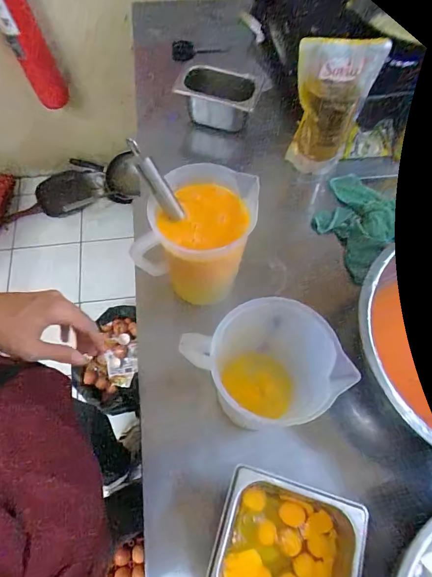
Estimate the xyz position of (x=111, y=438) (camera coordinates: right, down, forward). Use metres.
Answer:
(-0.328, 0.471, 1.185)

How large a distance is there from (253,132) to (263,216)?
0.198 meters

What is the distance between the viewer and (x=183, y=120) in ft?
2.752

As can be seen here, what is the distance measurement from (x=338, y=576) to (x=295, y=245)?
0.518 meters

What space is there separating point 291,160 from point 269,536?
0.669 m

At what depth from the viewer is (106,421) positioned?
3.949ft

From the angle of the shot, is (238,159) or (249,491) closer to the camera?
(249,491)

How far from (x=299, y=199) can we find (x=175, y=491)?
2.086 ft

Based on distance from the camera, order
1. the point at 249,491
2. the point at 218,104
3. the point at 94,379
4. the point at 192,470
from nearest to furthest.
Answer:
the point at 249,491, the point at 192,470, the point at 218,104, the point at 94,379

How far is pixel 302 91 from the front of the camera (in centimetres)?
68.5

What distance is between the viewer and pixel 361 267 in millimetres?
705

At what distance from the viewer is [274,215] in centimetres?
89.2

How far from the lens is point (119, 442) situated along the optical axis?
118.7cm

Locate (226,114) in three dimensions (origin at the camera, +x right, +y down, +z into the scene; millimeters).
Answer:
(22, -381, 825)

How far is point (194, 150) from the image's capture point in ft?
3.097

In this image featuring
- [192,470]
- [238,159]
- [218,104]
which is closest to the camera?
[192,470]

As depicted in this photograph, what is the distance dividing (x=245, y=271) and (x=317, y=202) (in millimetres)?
254

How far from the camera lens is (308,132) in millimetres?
740

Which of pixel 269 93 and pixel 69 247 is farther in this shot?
pixel 69 247

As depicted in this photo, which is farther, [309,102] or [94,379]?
[94,379]

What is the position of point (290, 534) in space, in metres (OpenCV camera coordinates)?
(0.099, 0.326, 0.500)

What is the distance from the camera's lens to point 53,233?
158.2 centimetres

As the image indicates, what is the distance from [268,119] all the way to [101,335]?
0.880 metres
